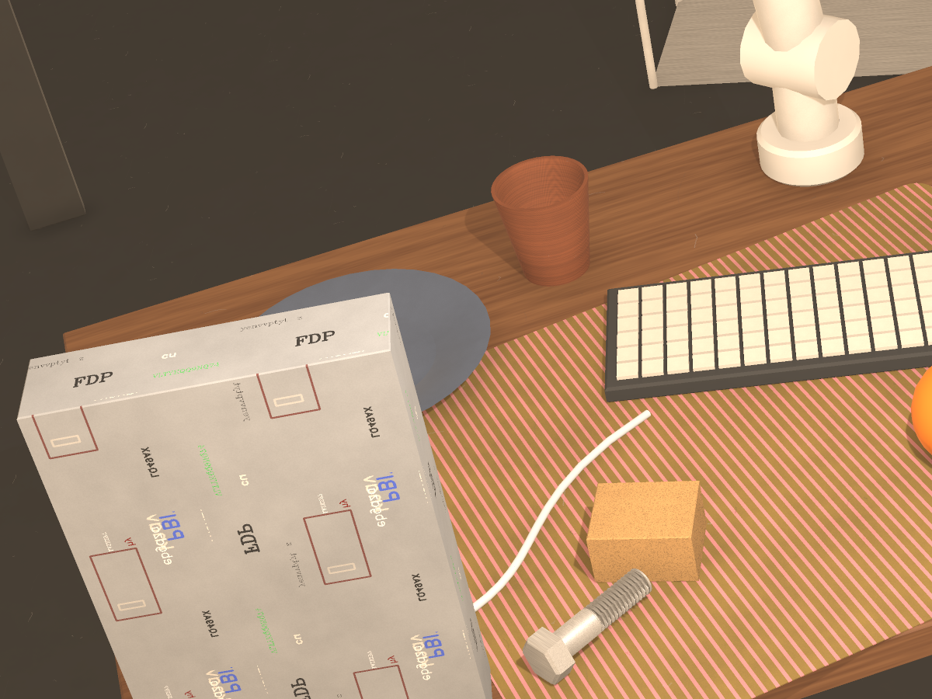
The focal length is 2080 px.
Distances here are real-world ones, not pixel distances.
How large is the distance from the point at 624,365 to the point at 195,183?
1.752 meters

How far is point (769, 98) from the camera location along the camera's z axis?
10.071 ft

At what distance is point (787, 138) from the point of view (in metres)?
1.727

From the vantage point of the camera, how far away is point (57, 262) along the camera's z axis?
3094 millimetres

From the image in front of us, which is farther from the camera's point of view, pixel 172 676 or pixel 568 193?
pixel 568 193

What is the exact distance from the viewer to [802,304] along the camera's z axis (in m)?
1.571

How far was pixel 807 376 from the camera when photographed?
4.988 feet

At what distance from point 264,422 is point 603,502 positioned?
0.325 meters

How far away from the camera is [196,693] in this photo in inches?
50.28

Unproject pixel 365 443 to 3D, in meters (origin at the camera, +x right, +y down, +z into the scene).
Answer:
(-0.057, 0.053, 1.167)

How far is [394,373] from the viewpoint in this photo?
113.9 cm

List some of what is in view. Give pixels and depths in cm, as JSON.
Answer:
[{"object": "keyboard", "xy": [770, 327], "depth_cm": 155.7}, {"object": "bolt", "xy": [582, 627], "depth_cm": 133.3}]

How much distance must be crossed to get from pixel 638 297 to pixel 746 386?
0.135 meters

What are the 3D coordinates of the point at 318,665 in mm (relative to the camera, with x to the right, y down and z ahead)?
(-90, 193, 1267)

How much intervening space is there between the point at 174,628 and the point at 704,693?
0.332 m

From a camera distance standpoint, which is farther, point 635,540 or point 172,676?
point 635,540

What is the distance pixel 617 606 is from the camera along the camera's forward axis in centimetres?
134.8

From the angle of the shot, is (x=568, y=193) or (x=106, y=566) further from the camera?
(x=568, y=193)
